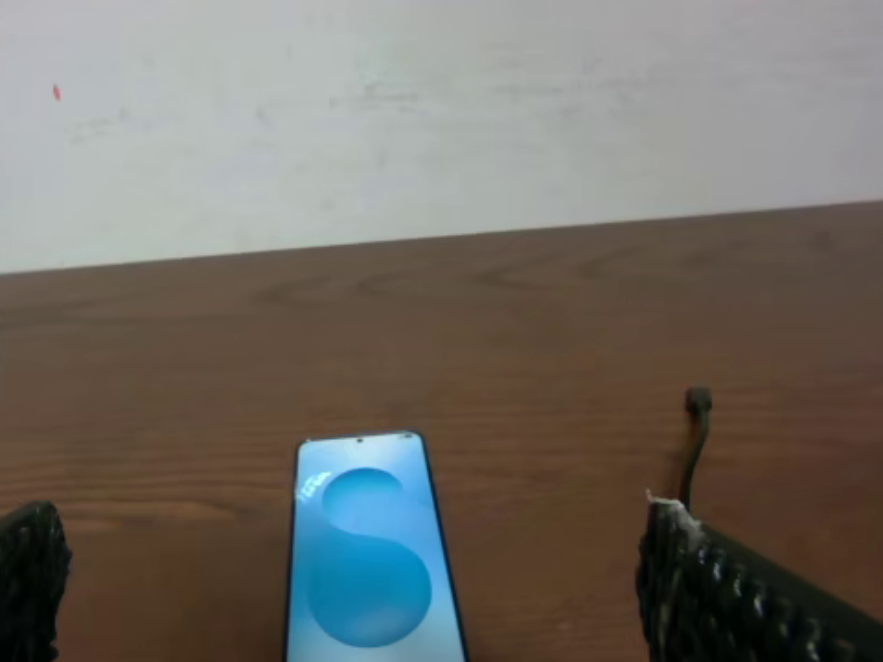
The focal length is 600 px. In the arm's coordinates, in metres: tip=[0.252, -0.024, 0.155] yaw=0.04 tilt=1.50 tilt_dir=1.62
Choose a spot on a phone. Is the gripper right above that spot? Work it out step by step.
Phone: at (372, 613)
Spot straight below the gripper: below the image
Gap right in the image ≈ -0.004 m
Gap up in the image ≈ 0.094 m
Image right, in the arm's axes = (cos(yaw), sin(yaw)) = (cos(0.04), sin(0.04)) = (0.999, 0.040)
Image up, in the arm's axes = (-sin(yaw), cos(yaw)) = (-0.040, 0.999)
Move = gap right · image right + gap up · image up = -0.004 · (0.999, 0.040) + 0.094 · (-0.040, 0.999) = (-0.008, 0.094) m
Target = tip + move = (0.252, -0.024) + (-0.008, 0.094) = (0.244, 0.070) m
Length of the move = √((-0.008)² + 0.094²) = 0.094 m
Lined up (within 0.02 m)? 0.094 ≥ 0.02, so no
